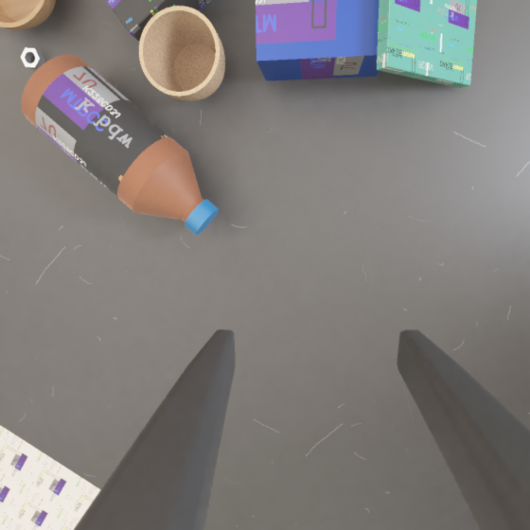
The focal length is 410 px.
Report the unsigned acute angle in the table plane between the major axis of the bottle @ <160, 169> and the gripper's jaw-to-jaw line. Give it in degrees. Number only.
41
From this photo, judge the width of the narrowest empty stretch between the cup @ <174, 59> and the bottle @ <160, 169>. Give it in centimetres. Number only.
2.5
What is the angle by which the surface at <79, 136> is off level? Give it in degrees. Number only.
14
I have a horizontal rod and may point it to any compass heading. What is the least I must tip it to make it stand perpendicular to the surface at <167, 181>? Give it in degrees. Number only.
52
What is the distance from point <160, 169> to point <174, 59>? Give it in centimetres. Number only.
11.4
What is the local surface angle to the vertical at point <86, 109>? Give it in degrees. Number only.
69
